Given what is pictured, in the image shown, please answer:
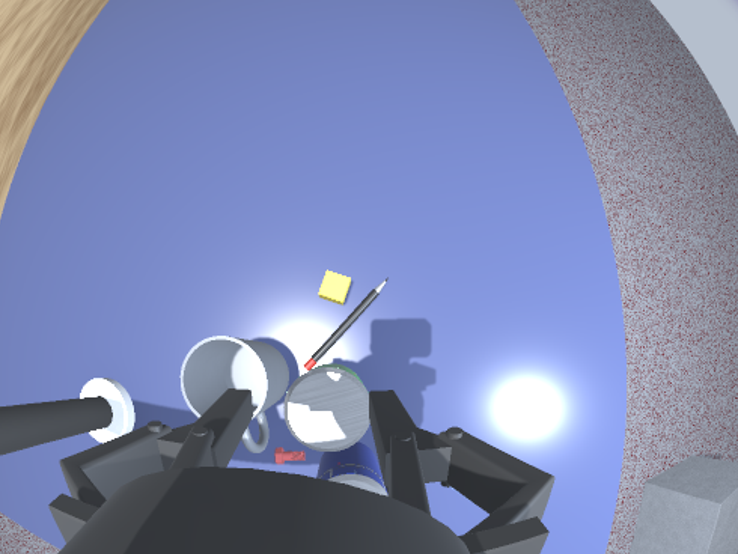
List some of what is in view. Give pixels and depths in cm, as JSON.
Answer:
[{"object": "pen", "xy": [344, 327], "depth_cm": 37.7}, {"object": "can", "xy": [327, 408], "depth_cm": 26.2}, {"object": "mug", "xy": [235, 371], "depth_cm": 36.2}, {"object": "cube", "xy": [335, 288], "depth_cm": 36.8}, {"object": "bolt", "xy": [286, 456], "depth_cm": 33.4}]

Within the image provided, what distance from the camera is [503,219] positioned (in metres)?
0.434

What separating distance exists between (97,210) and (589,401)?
77.7 cm

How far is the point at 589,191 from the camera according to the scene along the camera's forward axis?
1.507ft

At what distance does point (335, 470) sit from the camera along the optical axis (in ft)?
0.846

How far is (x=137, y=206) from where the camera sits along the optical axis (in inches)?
15.76

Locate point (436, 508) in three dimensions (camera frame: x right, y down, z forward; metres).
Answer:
(0.087, 0.283, 0.344)

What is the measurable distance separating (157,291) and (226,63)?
402 mm

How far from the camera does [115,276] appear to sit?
376 millimetres

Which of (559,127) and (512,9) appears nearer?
(559,127)

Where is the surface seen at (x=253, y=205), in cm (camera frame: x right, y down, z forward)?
(-14.8, -9.2, 41.2)

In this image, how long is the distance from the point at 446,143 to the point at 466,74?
168 mm

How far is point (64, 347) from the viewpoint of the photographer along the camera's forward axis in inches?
13.56

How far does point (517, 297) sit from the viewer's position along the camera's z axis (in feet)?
1.346

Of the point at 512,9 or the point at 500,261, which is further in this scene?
the point at 512,9

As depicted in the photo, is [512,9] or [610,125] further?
[610,125]

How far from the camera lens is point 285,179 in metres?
0.423

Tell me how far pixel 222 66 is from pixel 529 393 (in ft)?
2.262
